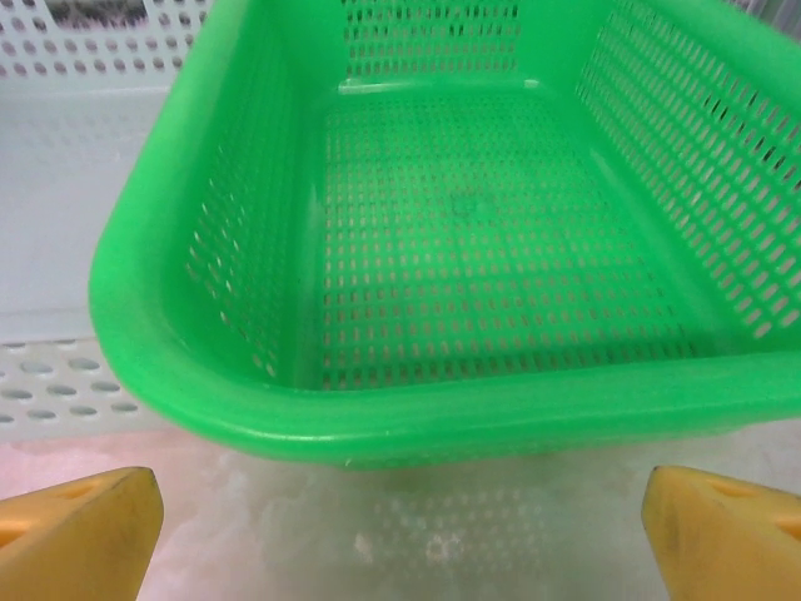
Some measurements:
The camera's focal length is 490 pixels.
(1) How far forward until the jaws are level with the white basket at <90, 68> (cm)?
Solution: 35.6 cm
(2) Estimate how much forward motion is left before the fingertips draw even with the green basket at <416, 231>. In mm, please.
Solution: 197 mm
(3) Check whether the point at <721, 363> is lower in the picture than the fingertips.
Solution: no
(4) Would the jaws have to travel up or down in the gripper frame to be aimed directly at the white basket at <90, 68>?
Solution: up
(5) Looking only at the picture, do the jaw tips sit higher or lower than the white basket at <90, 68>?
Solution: lower
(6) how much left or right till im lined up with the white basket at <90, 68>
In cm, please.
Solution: 24.2 cm to the left
